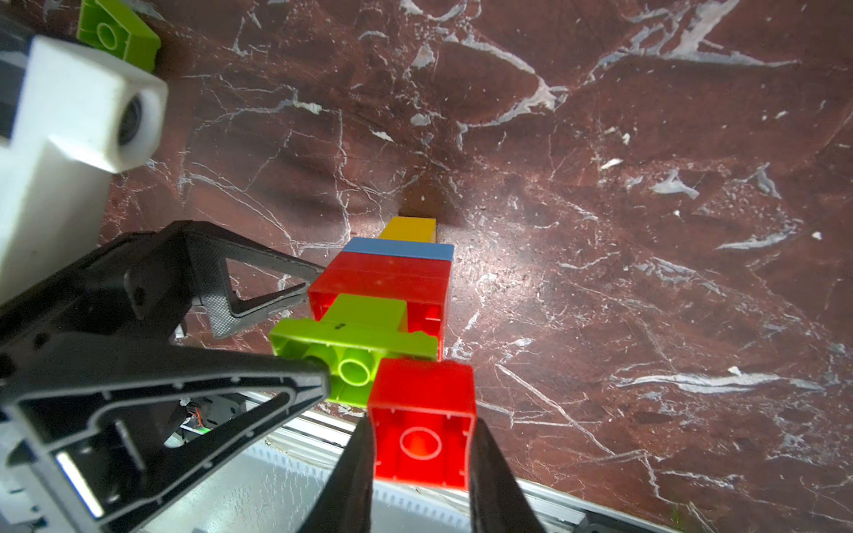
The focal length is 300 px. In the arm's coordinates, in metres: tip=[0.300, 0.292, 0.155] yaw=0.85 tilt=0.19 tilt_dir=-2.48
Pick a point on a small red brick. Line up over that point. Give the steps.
Small red brick: at (421, 424)
Spot straight below the gripper: (422, 432)
Gap right in the image ≈ 0.000 m
Gap up in the image ≈ 0.004 m
Image right, in the arm's axes = (cos(yaw), sin(yaw)) = (cos(0.85), sin(0.85)) = (0.660, 0.751)
Image up, in the arm's axes = (-sin(yaw), cos(yaw)) = (-0.751, 0.660)
Move = gap right × image right + gap up × image up = 0.000 × (0.660, 0.751) + 0.004 × (-0.751, 0.660) = (-0.003, 0.003) m
Goal = tip + move = (0.300, 0.292) + (-0.003, 0.003) = (0.297, 0.295) m
Length of the move = √((-0.003)² + 0.003²) = 0.004 m
Lined up to begin with (within 0.02 m)? 0.004 < 0.02, so yes
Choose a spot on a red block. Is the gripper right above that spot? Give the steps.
Red block: at (387, 286)
Spot straight below the gripper: (422, 432)
Gap right in the image ≈ -0.027 m
Gap up in the image ≈ 0.017 m
Image right, in the arm's axes = (cos(yaw), sin(yaw)) = (cos(0.85), sin(0.85)) = (0.660, 0.751)
Image up, in the arm's axes = (-sin(yaw), cos(yaw)) = (-0.751, 0.660)
Move = gap right × image right + gap up × image up = -0.027 × (0.660, 0.751) + 0.017 × (-0.751, 0.660) = (-0.031, -0.009) m
Goal = tip + move = (0.300, 0.292) + (-0.031, -0.009) = (0.269, 0.283) m
Length of the move = √((-0.031)² + (-0.009)²) = 0.032 m
Lined up (within 0.02 m)? 0.032 ≥ 0.02, so no
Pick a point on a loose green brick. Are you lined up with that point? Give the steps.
Loose green brick: at (115, 35)
Spot straight below the gripper: (422, 432)
Gap right in the image ≈ -0.221 m
Gap up in the image ≈ 0.128 m
Image right, in the arm's axes = (cos(yaw), sin(yaw)) = (cos(0.85), sin(0.85)) = (0.660, 0.751)
Image up, in the arm's axes = (-sin(yaw), cos(yaw)) = (-0.751, 0.660)
Move = gap right × image right + gap up × image up = -0.221 × (0.660, 0.751) + 0.128 × (-0.751, 0.660) = (-0.242, -0.081) m
Goal = tip + move = (0.300, 0.292) + (-0.242, -0.081) = (0.058, 0.211) m
Length of the move = √((-0.242)² + (-0.081)²) = 0.255 m
Lined up (within 0.02 m)? 0.255 ≥ 0.02, so no
